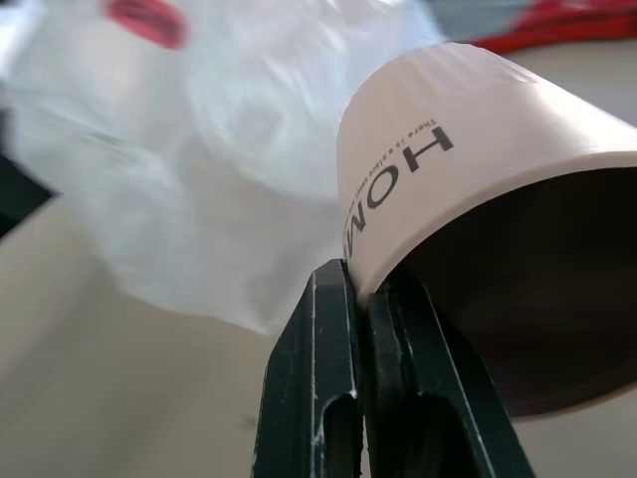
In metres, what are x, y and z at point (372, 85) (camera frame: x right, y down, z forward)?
(0.019, -0.048, 0.122)

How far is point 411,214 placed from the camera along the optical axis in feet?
0.23

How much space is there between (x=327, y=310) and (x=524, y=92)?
62 millimetres

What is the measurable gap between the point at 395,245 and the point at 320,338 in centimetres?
2.0

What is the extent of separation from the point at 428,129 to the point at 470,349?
0.04 metres

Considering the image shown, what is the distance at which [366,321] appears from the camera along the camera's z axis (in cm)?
7.0

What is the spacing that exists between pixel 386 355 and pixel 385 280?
1.7cm

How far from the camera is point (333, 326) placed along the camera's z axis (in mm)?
64

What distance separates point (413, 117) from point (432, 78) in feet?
0.06

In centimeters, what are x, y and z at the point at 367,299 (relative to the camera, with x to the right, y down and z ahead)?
(1.0, 1.1, 7.1)

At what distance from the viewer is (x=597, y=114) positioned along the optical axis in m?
0.08

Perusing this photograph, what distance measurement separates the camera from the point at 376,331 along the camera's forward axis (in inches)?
2.54

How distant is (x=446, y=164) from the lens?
0.07 m

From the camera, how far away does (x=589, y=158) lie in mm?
61

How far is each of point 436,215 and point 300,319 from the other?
0.093 feet

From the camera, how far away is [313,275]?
0.08 m

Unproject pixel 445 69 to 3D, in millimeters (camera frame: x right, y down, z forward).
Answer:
(34, -44, 100)

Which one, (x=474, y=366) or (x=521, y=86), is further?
(x=521, y=86)

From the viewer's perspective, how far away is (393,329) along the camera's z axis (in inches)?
2.55

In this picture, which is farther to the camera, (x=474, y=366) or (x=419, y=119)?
(x=419, y=119)
